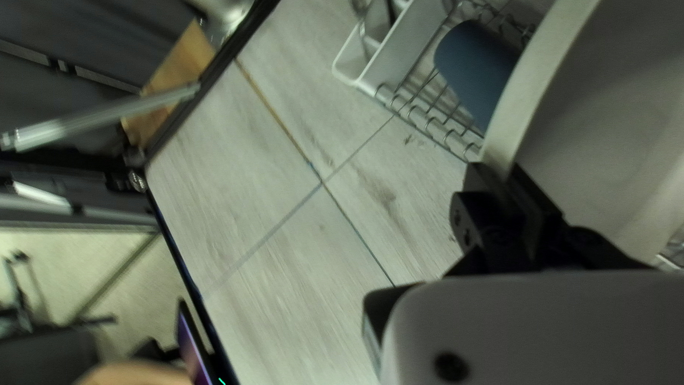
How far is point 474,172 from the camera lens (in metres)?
0.148

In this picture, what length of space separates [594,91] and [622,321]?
0.435 feet

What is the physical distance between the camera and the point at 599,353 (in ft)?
0.221

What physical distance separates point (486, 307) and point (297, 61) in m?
0.568

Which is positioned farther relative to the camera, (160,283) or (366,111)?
(160,283)

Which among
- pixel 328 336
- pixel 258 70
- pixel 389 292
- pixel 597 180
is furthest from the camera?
pixel 258 70

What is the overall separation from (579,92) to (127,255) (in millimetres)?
2462

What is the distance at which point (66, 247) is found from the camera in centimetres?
247.0

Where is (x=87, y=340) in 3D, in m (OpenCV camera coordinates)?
(-1.438, 0.863, 2.196)

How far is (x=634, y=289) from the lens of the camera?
0.261 ft

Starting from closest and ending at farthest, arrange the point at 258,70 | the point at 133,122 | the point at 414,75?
the point at 414,75
the point at 258,70
the point at 133,122

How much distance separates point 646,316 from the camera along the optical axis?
0.074m

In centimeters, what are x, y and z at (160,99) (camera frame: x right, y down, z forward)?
(-30.7, -15.8, 66.2)

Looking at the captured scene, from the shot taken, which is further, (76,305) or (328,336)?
(76,305)

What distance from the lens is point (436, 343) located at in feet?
0.235

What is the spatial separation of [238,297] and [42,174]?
36.0cm

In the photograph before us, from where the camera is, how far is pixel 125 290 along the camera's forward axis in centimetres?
225.3

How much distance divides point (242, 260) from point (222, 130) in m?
0.226

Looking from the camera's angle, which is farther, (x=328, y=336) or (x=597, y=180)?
(x=328, y=336)

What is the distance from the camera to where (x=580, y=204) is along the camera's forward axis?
203mm

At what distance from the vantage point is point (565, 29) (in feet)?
0.414

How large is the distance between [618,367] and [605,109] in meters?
0.153

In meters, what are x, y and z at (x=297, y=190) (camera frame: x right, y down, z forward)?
(-0.061, 0.000, 0.575)
